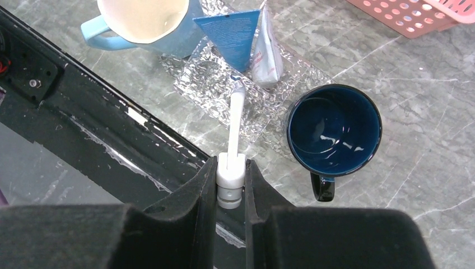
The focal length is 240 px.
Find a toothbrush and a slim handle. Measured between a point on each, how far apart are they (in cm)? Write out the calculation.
Toothbrush: pixel (231, 159), depth ≈ 13.5 cm
Slim handle: pixel (322, 182), depth ≈ 24.5 cm
Offset across the image ≈ 9.4 cm
Depth offset = 24.5 − 13.5 = 11.0 cm
Total distance = √(offset across the image² + depth offset²) = √(9.4² + 11.0²) = 14.5 cm
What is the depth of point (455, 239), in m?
0.320
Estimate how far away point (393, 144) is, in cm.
31.5
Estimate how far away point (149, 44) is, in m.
0.210
